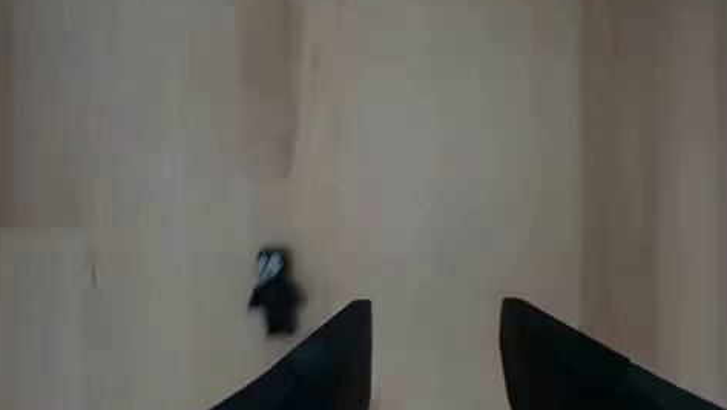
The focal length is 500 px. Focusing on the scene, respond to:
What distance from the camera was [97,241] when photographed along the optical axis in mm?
215

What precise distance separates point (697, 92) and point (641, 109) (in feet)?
0.067

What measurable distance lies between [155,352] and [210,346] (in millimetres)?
25

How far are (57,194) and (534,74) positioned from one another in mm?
203

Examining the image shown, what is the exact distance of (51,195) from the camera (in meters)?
0.220

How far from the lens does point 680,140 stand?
0.588 feet

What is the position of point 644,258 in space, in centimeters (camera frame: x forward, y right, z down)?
(17.8, 10.4, 2.0)

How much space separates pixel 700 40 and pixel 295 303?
18.0cm

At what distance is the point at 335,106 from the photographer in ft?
0.661

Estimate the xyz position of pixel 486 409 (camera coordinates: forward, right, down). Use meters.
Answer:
(0.184, 0.047, 0.078)

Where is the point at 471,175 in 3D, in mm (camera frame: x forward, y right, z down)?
(191, 42, -11)

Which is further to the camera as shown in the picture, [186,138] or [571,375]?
[186,138]

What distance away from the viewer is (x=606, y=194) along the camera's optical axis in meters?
0.182

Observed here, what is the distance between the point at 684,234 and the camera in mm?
176

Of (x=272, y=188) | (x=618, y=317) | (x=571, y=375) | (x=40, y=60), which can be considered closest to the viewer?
(x=571, y=375)

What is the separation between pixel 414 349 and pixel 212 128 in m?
0.121

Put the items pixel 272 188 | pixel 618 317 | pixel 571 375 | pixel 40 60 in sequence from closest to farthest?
pixel 571 375, pixel 618 317, pixel 272 188, pixel 40 60

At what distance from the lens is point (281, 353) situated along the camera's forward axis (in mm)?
198

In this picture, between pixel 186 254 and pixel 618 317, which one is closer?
pixel 618 317

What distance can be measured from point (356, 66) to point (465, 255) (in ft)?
0.281

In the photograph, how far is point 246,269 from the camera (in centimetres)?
20.3

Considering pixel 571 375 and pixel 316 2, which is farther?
pixel 316 2

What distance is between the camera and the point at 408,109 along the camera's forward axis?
7.74 inches
